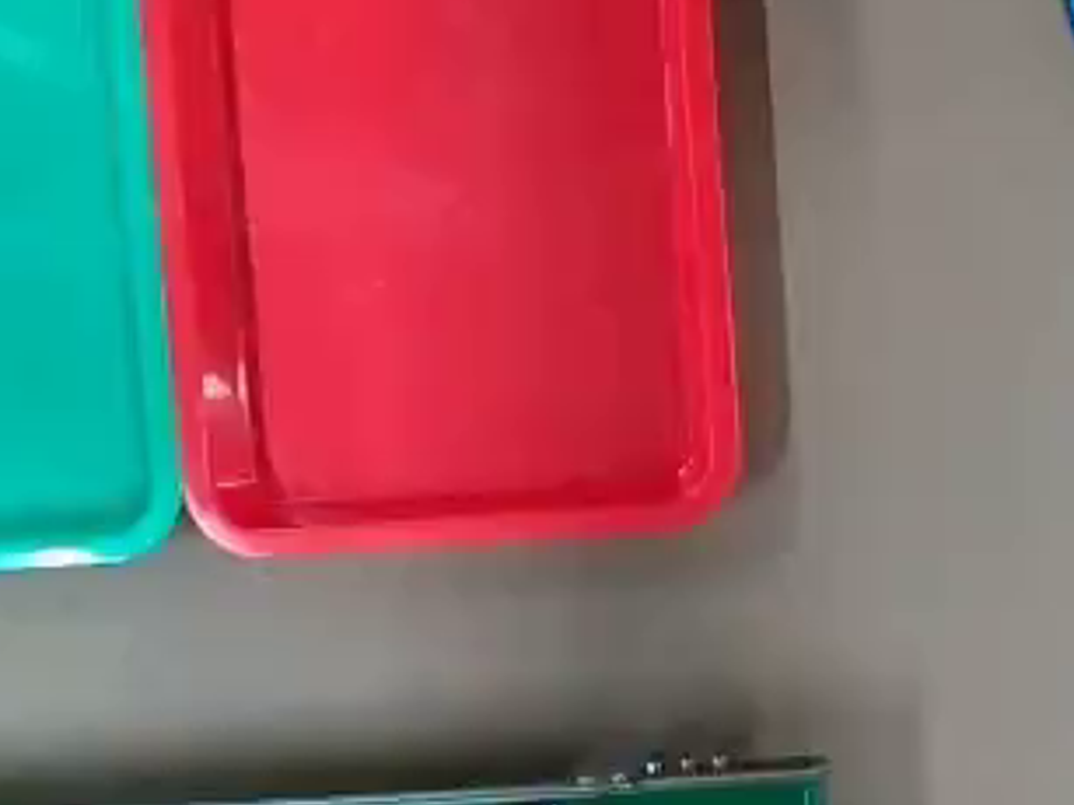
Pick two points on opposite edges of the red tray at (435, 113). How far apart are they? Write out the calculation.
Physical size ≈ 25.8 cm
Opposite edges: (162, 197), (717, 157)
Apparent size = √((717 − 162)² + (197 − 157)²) = 556 px
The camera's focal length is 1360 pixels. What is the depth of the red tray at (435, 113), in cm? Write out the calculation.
Distance = focal length × physical size / apparent size = 1360 × 25.8 / 556 = 63.1 cm
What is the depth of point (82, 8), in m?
0.65
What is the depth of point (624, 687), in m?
0.66
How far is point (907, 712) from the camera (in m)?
0.65
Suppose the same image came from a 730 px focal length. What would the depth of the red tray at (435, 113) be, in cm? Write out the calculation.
Distance = focal length × physical size / apparent size = 730 × 25.8 / 556 = 33.9 cm
